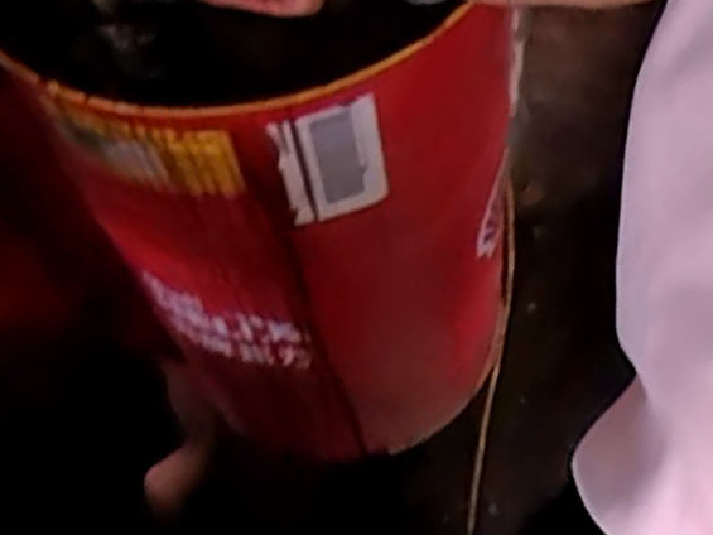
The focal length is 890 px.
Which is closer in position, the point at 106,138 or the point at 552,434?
the point at 106,138

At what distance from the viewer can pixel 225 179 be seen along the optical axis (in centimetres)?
85.5

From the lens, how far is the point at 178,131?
0.798 metres

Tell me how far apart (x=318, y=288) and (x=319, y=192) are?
195 mm

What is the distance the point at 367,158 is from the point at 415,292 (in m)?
0.321

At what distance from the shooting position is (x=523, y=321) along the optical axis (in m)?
1.532

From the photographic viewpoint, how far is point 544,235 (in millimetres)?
1566

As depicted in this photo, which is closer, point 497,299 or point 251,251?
point 251,251

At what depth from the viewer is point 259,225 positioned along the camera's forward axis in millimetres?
921

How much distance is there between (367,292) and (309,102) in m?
0.376

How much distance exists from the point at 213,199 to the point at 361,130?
0.164m

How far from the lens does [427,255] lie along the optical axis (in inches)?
43.45

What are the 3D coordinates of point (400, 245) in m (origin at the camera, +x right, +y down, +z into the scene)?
(0.053, -0.027, 1.059)

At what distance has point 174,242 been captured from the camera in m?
0.951

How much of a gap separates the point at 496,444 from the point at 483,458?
0.031m

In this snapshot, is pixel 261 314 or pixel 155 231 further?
pixel 261 314

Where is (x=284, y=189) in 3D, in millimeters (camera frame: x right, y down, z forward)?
(-70, -76, 879)

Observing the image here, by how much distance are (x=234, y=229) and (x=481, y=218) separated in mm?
360

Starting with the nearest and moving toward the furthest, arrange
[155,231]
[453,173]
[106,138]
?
[106,138]
[155,231]
[453,173]

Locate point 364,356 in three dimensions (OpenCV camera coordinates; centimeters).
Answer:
(1.1, 12.0, 120.8)

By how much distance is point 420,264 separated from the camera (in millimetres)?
1110

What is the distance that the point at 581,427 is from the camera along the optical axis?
1.430 m

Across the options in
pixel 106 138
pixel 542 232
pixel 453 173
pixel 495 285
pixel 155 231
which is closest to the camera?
pixel 106 138
